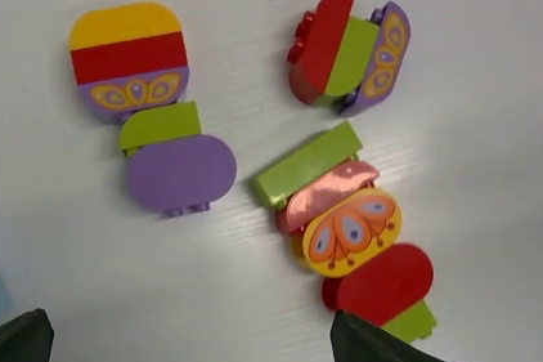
Suppose a gust pushed the purple block at [183, 174] leftward in the camera's view. Would that bring it nearer to the lime green lego at [337, 144] side to side? -> no
Which side of the purple block at [183, 174], left or right in the camera view, faces away from the lime green lego at [337, 144]? -> left
